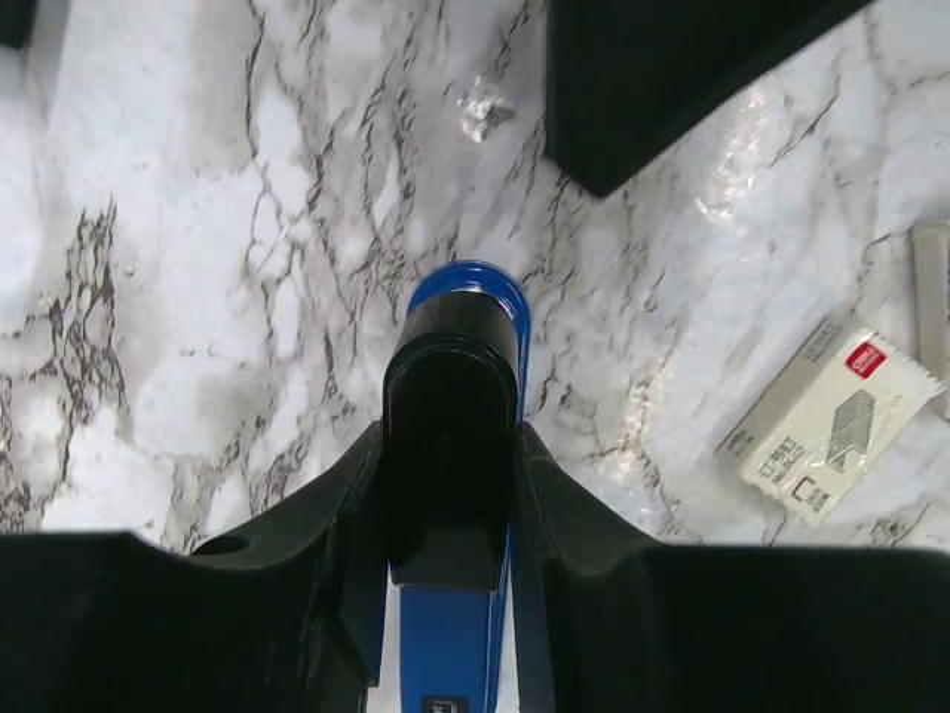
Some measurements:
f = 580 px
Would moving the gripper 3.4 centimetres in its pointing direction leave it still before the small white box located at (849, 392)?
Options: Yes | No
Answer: No
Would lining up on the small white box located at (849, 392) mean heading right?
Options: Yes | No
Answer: Yes
